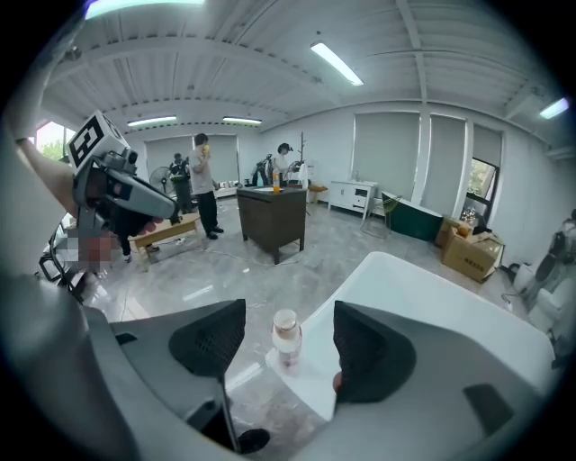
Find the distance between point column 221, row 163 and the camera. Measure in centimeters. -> 467.1 cm
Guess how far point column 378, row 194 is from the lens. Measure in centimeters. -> 303.7 cm
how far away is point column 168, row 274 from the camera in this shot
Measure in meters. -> 1.277 m
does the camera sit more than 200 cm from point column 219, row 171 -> yes
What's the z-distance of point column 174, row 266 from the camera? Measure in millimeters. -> 1399 mm
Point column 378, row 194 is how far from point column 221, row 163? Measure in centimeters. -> 545.2 cm
